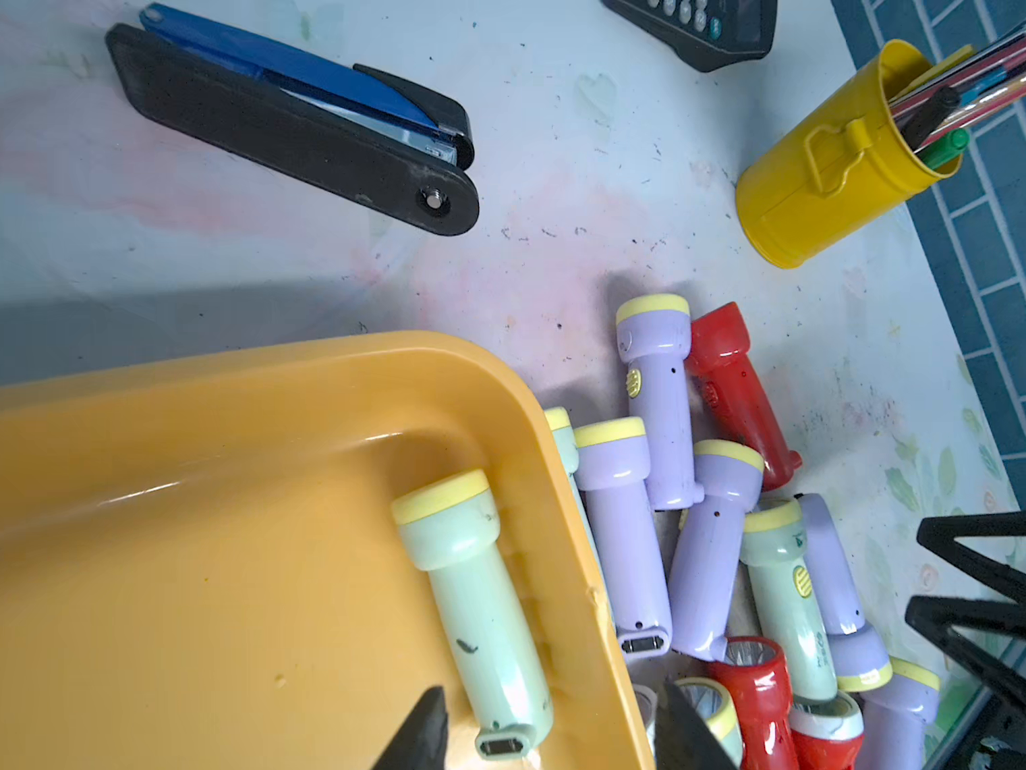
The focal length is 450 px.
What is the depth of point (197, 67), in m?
0.19
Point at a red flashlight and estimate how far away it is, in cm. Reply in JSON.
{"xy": [720, 364], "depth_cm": 29.9}
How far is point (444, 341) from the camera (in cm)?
17.7
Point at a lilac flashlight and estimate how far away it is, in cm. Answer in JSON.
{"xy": [729, 465], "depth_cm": 27.8}
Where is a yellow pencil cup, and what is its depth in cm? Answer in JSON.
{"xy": [842, 170], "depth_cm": 30.7}
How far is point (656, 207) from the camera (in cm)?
34.4
